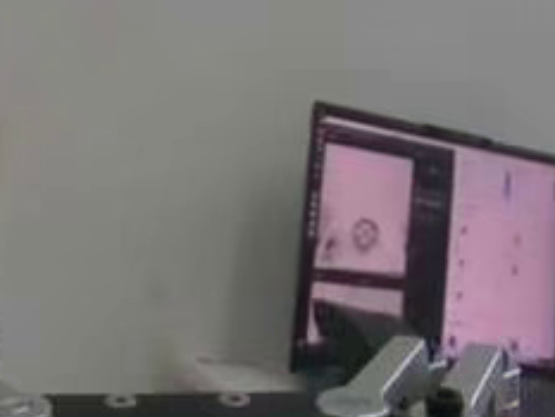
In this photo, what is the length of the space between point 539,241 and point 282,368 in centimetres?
32.3

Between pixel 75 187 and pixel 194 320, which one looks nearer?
pixel 75 187

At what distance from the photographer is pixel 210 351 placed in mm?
784

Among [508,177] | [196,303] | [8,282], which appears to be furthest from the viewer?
[508,177]

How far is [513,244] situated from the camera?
89.4 centimetres

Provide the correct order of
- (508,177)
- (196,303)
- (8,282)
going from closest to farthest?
(8,282)
(196,303)
(508,177)

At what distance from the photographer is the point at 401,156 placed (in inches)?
31.89

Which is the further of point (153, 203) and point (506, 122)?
point (506, 122)

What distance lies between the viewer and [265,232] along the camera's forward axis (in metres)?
0.80

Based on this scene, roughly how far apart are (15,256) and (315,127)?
0.30 m

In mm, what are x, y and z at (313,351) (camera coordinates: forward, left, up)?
(739, -28, -128)

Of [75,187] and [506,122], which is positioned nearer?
[75,187]

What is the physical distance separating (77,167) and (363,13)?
1.139 ft

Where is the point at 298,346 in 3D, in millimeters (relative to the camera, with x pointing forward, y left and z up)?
(731, -15, -122)

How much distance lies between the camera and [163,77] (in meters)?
0.73

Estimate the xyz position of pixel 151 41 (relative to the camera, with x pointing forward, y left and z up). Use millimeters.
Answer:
(722, 119, 156)

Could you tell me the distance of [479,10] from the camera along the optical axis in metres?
0.92

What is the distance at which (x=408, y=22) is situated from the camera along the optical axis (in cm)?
86.9

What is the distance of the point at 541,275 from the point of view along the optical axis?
0.92m

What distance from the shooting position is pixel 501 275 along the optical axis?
883 millimetres

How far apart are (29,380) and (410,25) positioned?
53.6 cm

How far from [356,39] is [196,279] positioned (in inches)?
11.84

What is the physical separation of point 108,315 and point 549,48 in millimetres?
599
